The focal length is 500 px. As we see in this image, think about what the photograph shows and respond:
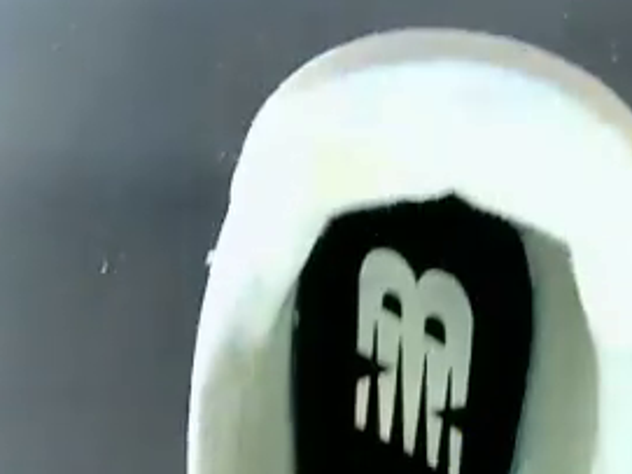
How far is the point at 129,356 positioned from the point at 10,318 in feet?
0.226

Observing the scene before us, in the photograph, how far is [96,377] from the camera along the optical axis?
0.578 ft

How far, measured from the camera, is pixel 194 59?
6.95 inches

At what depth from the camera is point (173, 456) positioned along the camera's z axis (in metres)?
0.168

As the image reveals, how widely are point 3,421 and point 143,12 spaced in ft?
0.615

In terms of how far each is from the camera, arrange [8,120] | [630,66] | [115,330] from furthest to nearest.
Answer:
[8,120] → [115,330] → [630,66]

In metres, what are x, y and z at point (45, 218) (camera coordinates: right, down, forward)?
(-0.114, -0.012, 0.186)

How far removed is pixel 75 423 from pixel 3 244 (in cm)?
8.5

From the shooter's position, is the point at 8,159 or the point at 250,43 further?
the point at 8,159

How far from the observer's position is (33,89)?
0.194 m

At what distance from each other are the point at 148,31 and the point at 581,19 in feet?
0.542

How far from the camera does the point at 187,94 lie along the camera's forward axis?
176 mm

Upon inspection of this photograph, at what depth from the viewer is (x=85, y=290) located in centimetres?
17.9

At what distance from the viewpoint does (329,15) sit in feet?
0.549

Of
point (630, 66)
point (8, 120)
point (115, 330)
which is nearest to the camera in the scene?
point (630, 66)

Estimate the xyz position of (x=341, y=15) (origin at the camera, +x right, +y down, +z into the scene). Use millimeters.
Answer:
(6, -81, 167)

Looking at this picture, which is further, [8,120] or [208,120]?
[8,120]

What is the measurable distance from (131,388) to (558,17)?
0.207 metres

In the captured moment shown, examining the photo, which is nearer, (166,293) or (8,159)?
(166,293)

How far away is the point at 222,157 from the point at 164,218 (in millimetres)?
30

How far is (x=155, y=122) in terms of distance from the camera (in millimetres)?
177

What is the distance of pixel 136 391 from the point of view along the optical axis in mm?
172

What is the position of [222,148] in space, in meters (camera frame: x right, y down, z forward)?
(-0.033, -0.032, 0.171)
